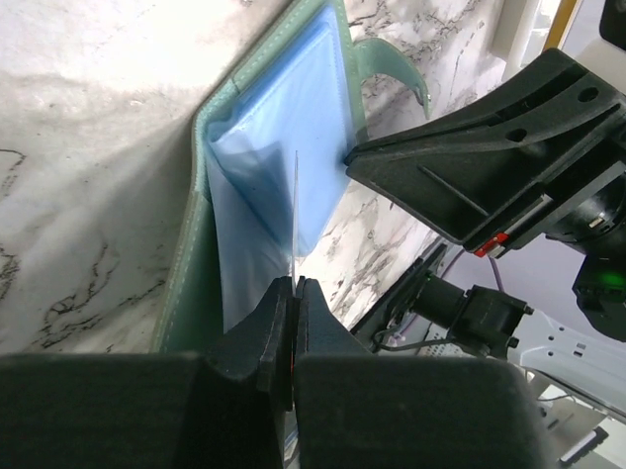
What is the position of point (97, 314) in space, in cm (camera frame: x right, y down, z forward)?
(-7.0, 2.6, 12.5)

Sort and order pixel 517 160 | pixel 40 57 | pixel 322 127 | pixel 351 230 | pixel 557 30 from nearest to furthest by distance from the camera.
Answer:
pixel 40 57 < pixel 322 127 < pixel 517 160 < pixel 351 230 < pixel 557 30

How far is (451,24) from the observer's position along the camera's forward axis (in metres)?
0.258

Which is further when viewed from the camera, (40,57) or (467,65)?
(467,65)

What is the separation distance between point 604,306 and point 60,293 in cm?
31.8

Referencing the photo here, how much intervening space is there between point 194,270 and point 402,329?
1.887ft

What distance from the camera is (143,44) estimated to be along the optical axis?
0.100 meters

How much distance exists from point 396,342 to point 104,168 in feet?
1.880

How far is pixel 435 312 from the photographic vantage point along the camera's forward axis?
0.535 m

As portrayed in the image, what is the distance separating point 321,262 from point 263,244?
9.7 centimetres

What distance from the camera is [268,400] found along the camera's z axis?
0.068m

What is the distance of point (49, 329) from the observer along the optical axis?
0.372 feet

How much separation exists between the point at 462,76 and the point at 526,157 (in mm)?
167

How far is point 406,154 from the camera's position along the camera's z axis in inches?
7.47

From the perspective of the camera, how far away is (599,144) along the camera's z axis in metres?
0.186

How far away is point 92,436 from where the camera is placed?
0.030 metres

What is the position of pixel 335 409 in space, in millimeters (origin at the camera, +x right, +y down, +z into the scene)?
(2, 14, 31)

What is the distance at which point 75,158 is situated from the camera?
9.8 centimetres

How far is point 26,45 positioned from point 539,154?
20.2 centimetres

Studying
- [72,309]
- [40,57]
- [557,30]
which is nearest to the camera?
[40,57]

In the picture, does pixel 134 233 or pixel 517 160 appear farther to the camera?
pixel 517 160

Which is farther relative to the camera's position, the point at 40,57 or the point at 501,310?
the point at 501,310

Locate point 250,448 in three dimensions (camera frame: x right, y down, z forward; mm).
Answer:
(-10, 35, 63)
